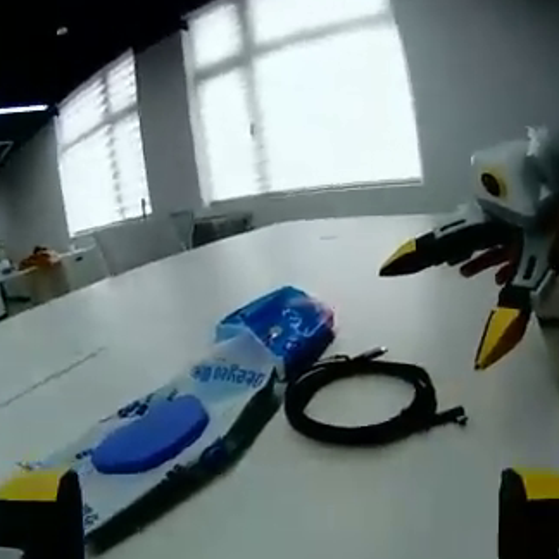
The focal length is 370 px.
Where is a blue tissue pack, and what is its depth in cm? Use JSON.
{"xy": [288, 320], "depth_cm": 40.6}
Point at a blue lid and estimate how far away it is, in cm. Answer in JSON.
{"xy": [173, 423], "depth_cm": 26.9}
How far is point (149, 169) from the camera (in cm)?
303.9
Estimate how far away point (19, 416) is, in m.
0.312
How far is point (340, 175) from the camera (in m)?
2.320
